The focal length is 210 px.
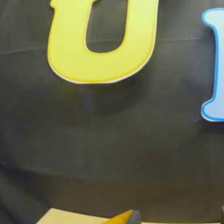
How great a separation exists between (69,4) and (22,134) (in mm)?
454

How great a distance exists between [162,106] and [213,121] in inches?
5.23

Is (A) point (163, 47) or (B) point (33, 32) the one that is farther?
(B) point (33, 32)

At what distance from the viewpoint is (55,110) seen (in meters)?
0.577

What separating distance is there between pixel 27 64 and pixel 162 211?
625mm

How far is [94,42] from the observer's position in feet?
1.737

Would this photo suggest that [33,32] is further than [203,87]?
Yes

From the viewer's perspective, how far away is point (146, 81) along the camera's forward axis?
19.73 inches

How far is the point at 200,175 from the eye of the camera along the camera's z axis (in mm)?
489

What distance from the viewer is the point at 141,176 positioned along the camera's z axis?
533 millimetres

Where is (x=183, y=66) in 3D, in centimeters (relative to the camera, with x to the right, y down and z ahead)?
(16.6, -12.6, 47.4)

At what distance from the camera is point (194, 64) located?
0.465 m

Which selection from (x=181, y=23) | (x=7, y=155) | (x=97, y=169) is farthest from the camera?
(x=7, y=155)

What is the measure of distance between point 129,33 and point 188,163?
0.403 m

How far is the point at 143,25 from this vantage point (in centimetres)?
48.6

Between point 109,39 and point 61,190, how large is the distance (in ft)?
1.678

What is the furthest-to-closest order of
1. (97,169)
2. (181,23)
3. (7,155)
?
(7,155)
(97,169)
(181,23)

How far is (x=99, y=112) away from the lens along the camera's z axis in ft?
1.779

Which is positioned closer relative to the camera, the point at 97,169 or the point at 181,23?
the point at 181,23

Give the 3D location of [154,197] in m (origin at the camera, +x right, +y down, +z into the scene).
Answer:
(0.106, 0.269, 0.531)

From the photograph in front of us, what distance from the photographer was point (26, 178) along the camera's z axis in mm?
648

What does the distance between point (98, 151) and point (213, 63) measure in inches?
15.41

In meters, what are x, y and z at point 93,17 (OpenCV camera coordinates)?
(-0.068, -0.287, 0.526)
